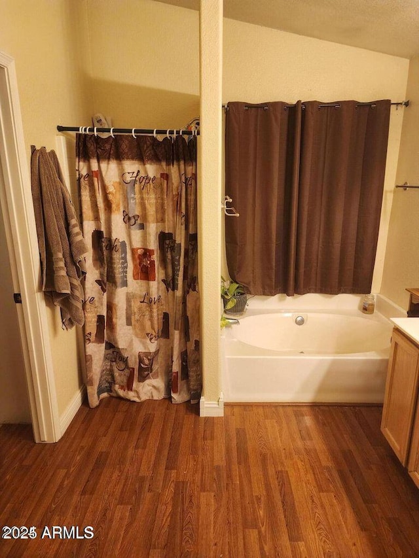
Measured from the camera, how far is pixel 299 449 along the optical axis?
202 cm

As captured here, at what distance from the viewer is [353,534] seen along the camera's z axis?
5.06ft

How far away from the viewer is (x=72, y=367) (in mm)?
2340

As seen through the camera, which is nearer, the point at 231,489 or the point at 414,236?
the point at 231,489

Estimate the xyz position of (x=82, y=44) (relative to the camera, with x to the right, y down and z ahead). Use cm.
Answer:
(-90, -166, 248)

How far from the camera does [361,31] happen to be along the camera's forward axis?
2334 millimetres

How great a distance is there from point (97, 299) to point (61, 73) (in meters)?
1.41

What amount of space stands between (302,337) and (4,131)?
2.54 m

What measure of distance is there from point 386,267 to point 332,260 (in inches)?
19.6

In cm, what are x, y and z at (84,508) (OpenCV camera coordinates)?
(-59, 109, 166)

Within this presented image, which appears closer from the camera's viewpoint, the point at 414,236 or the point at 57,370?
the point at 57,370

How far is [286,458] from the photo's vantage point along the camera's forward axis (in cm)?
196

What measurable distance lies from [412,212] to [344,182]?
54 centimetres

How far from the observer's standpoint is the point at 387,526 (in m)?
1.58

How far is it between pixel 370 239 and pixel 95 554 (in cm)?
267

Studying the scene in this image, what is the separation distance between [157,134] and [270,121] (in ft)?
3.19

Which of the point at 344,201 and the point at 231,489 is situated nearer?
the point at 231,489

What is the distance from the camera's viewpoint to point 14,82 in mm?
1638

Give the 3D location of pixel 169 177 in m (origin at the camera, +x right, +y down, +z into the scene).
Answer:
(-0.25, -0.64, 2.20)

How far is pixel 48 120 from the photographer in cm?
198

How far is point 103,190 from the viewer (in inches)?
86.7

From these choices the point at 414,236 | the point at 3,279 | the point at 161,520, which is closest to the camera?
the point at 161,520

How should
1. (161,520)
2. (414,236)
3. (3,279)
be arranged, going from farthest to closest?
(414,236) > (3,279) > (161,520)
